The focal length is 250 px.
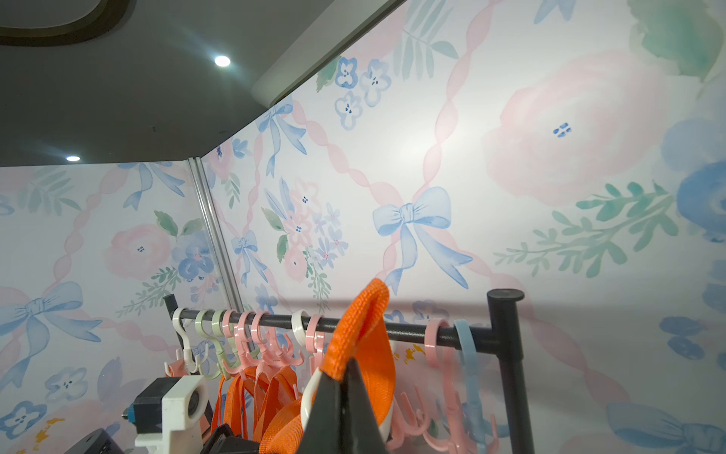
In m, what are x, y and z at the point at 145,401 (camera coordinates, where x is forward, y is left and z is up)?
(0.206, 0.164, -0.132)

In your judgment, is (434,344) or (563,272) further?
(563,272)

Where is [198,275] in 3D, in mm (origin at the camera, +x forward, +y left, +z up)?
(804, 469, -144)

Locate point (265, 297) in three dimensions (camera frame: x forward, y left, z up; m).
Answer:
(0.769, 0.247, -0.199)

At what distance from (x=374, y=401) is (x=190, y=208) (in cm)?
89.5

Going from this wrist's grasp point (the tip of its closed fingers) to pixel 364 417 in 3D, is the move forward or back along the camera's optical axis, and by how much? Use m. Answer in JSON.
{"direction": "back", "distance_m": 0.033}

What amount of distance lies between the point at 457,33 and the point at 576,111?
0.166 meters

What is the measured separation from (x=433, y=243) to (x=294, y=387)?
30.8 centimetres

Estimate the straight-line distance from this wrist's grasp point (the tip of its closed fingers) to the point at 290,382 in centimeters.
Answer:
36.8

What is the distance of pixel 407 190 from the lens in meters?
0.421

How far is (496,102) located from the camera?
317 mm

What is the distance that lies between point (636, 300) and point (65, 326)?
101.0cm

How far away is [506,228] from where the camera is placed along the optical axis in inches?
13.37

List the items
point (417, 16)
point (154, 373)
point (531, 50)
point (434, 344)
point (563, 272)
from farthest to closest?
point (154, 373), point (417, 16), point (563, 272), point (531, 50), point (434, 344)

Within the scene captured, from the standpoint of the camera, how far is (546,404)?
13.82 inches

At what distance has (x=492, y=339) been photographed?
0.595 feet

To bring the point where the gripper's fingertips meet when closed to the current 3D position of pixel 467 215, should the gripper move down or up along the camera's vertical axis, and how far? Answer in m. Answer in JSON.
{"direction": "up", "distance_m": 0.067}

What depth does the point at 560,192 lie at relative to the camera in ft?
0.972

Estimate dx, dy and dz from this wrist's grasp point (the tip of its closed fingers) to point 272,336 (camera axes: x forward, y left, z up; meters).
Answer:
(0.286, 0.113, -0.103)

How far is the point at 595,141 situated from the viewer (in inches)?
10.56

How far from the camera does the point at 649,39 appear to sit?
0.761ft

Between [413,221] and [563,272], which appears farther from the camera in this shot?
[413,221]

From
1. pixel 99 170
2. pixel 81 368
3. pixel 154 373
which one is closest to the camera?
pixel 81 368

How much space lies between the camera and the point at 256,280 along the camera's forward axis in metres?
0.777

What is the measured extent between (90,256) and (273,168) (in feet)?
1.597

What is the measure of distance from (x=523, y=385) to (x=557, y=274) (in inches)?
8.18

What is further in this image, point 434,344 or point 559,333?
point 559,333
